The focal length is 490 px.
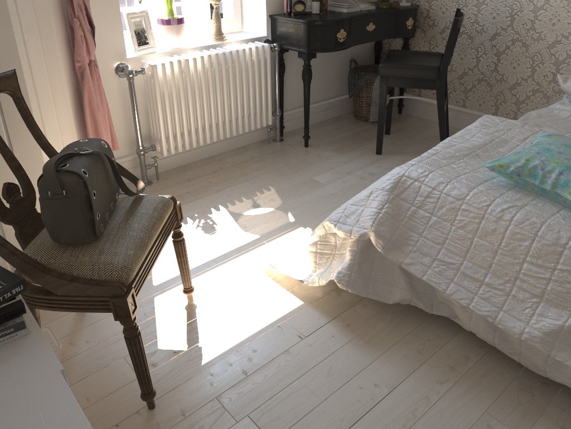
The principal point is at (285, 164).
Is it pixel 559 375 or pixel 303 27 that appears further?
pixel 303 27

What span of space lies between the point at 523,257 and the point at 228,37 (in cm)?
225

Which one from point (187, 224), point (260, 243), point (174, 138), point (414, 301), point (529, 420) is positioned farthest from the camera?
point (174, 138)

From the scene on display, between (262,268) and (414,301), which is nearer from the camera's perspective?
(414,301)

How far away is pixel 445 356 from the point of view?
63.7 inches

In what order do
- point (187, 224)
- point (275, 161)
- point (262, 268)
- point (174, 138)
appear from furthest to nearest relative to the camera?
point (275, 161) → point (174, 138) → point (187, 224) → point (262, 268)

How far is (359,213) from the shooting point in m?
1.77

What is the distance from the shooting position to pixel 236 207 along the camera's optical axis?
2.54 metres

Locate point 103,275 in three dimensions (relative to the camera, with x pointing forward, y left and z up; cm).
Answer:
(129, 48, -29)

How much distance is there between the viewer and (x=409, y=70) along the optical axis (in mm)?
2845

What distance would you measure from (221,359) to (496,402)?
33.6 inches

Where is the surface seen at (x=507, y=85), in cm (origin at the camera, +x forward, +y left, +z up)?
(321, -145, 52)

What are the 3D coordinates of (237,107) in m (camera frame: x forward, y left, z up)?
(3.00, 0.29, 0.35)

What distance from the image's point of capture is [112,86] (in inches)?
102

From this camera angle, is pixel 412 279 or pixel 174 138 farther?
pixel 174 138

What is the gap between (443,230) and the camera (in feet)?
5.35

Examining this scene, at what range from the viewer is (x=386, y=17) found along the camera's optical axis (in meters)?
3.29

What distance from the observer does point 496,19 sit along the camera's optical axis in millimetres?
3147

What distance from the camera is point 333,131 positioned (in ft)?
11.6

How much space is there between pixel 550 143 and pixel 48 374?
61.4 inches

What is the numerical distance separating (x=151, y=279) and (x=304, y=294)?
63cm

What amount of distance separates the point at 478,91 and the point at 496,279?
85.7 inches

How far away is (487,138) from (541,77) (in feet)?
4.65
